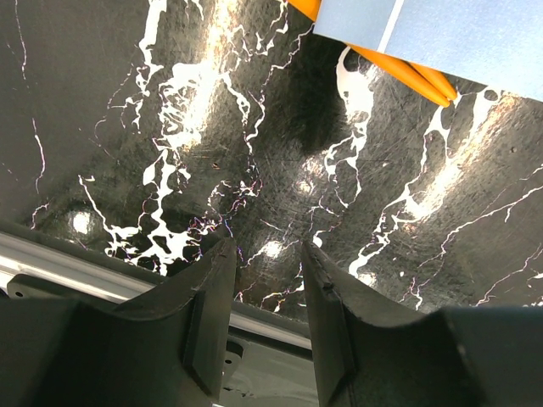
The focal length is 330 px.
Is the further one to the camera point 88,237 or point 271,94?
point 88,237

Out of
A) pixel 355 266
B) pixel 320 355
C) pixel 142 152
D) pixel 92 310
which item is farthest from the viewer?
pixel 355 266

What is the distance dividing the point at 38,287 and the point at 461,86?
1.056ft

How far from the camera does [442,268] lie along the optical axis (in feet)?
0.716

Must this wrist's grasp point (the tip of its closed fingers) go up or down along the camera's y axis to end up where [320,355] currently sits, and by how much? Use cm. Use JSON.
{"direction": "down", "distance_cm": 2.6}

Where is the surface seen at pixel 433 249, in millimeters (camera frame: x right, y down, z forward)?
(103, 28, 211)

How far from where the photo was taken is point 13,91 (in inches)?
7.09

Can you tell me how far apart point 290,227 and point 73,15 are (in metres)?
0.159

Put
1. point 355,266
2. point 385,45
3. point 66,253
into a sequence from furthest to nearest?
point 66,253 > point 355,266 > point 385,45

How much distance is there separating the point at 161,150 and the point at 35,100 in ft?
0.240

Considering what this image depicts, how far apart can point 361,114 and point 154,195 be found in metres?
0.133

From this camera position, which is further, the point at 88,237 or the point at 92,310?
the point at 88,237

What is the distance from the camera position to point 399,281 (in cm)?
22.9

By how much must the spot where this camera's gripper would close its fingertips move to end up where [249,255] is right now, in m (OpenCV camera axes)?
(-0.014, 0.015, 0.080)

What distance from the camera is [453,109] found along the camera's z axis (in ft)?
0.529

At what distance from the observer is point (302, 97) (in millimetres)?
166

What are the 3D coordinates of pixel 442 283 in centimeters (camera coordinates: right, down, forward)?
(11.7, 5.3, 22.6)

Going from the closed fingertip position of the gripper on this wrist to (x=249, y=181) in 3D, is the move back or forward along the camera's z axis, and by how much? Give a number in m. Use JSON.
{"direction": "forward", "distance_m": 0.047}

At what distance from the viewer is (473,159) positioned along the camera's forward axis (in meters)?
0.174

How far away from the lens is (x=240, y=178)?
0.642ft

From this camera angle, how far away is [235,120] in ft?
0.578

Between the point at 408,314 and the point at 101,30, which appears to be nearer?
the point at 408,314

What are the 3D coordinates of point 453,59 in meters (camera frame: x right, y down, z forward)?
(0.076, -0.062, 0.138)

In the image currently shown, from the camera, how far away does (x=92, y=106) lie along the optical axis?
0.180 meters

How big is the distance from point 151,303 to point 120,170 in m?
0.147

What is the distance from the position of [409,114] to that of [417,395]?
0.492ft

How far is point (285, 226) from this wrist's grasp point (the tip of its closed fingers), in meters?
0.064
